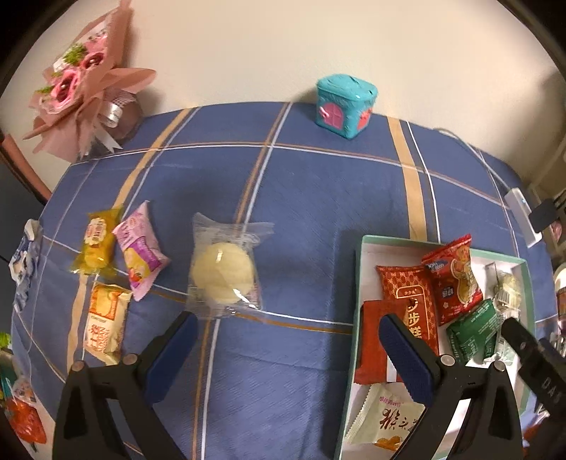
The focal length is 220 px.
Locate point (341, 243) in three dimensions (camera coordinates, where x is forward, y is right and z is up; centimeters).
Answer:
(22.5, 5.8, 0.6)

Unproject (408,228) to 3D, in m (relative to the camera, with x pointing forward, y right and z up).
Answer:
(0.230, 0.146, 0.024)

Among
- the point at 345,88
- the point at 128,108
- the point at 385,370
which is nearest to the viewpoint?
the point at 385,370

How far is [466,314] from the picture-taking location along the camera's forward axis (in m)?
0.163

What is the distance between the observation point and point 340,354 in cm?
18.0

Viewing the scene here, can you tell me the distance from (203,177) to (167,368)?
0.261 m

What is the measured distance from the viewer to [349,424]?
0.146m

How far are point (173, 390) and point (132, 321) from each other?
0.301ft

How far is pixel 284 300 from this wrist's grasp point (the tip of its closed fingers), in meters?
0.074

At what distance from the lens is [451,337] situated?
0.161 m

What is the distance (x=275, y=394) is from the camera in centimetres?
16.6

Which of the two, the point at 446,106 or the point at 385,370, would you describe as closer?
the point at 385,370

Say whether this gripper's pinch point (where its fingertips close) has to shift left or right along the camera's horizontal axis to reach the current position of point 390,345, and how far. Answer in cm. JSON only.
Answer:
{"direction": "right", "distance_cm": 5.0}

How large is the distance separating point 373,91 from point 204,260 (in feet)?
1.055

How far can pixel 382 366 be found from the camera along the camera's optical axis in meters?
0.141

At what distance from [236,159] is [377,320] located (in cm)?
26.6

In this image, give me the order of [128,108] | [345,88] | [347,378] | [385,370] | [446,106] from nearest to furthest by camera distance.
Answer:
[385,370]
[347,378]
[345,88]
[446,106]
[128,108]

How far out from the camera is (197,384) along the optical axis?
0.168 meters

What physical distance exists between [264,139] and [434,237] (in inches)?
10.88

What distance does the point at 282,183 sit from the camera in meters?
0.262

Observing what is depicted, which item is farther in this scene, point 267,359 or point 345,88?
point 345,88

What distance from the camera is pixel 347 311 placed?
0.196 metres

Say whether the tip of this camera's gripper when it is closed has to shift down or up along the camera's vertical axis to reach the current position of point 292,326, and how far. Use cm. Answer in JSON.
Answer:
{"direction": "down", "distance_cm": 3.7}

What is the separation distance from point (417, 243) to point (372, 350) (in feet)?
0.381

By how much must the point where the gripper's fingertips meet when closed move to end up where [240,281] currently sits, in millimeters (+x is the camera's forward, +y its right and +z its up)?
(50, -38, 7)

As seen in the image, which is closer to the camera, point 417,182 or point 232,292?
point 232,292

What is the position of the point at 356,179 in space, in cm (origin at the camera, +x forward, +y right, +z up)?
(26.1, 9.0, 8.9)
